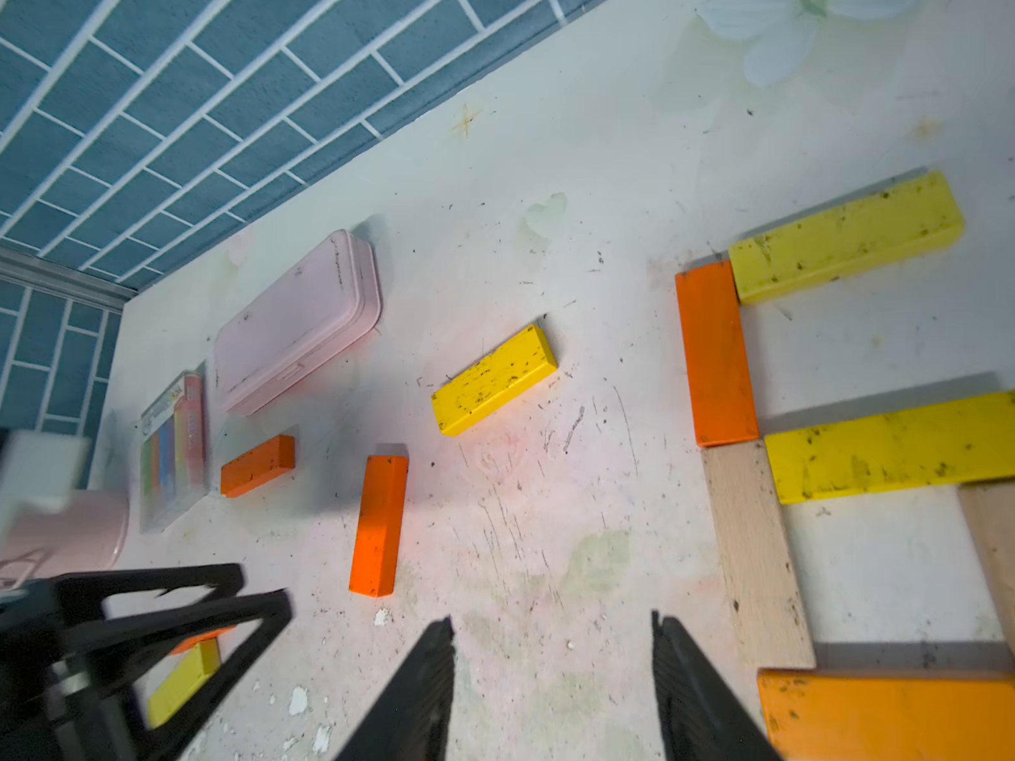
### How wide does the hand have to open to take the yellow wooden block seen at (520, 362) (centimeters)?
3.3 cm

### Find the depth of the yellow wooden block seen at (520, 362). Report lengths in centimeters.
27.7 cm

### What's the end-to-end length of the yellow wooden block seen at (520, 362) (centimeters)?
9.3 cm

